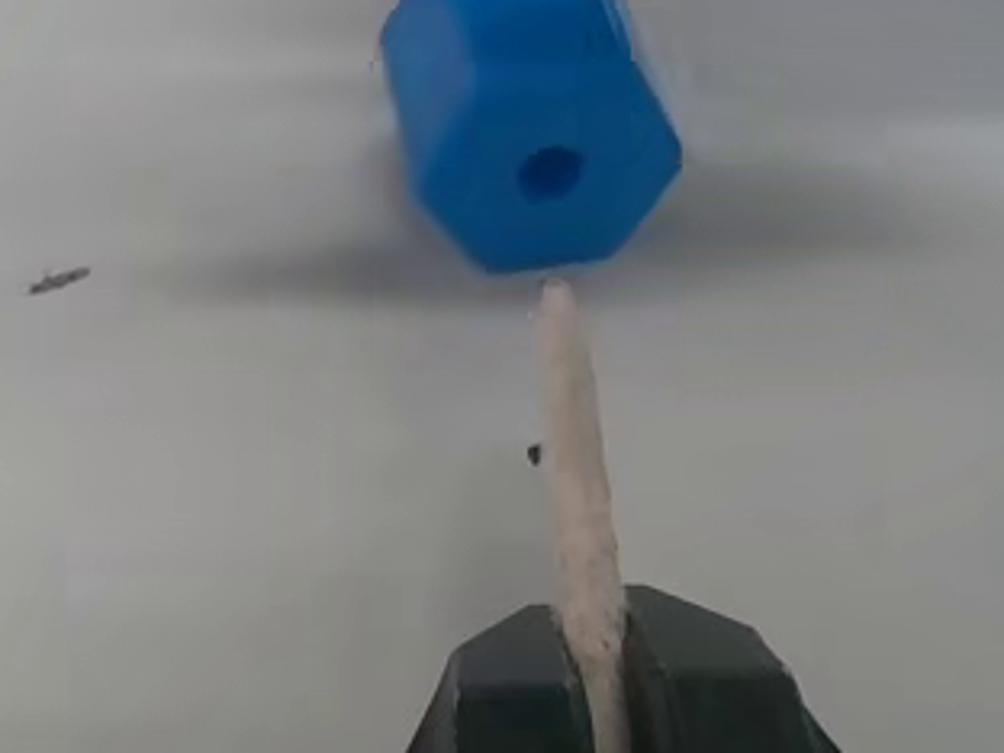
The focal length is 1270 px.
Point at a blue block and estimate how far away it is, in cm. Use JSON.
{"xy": [529, 91], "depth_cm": 13.3}
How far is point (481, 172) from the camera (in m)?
0.14
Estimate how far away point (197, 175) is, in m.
0.16
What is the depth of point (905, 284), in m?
0.15
